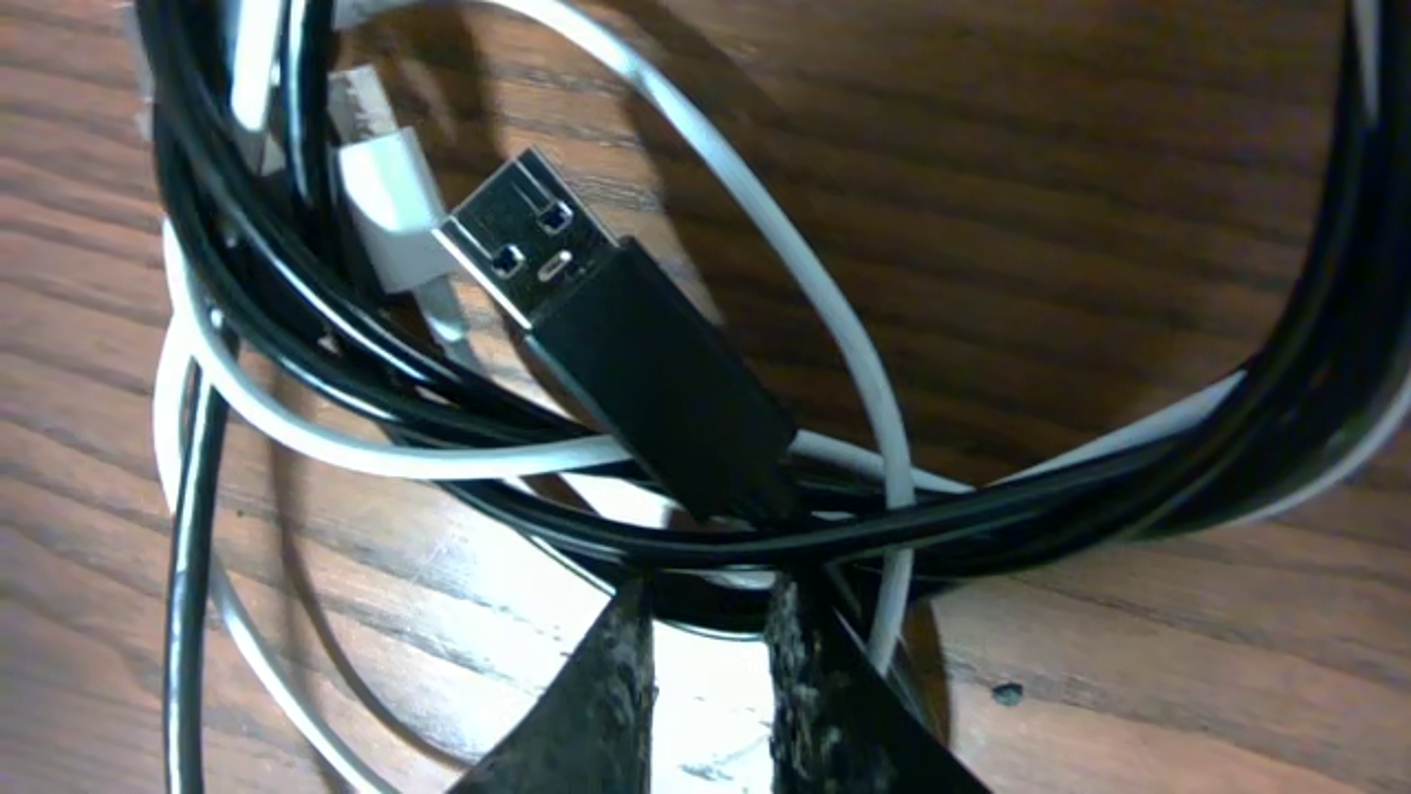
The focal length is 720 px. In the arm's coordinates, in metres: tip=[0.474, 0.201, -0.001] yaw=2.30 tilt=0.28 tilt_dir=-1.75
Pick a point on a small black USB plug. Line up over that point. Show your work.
Small black USB plug: at (620, 334)
Going straight down, the gripper lands at: (702, 643)
Gap right in the picture: about -0.006 m
Gap up in the picture: about 0.044 m
Picture right, in the arm's axes = (cos(yaw), sin(yaw)) = (cos(2.30), sin(2.30)) = (-0.666, 0.746)
Picture up, in the arm's axes = (-sin(yaw), cos(yaw)) = (-0.746, -0.666)
Move = gap right * picture right + gap up * picture up = -0.006 * (-0.666, 0.746) + 0.044 * (-0.746, -0.666) = (-0.029, -0.034) m
Goal = tip + move = (0.474, 0.201) + (-0.029, -0.034) = (0.445, 0.167) m
Distance to move = sqrt((-0.029)^2 + (-0.034)^2) = 0.045 m
Already lined up (within 0.02 m)? 0.045 >= 0.02, so no
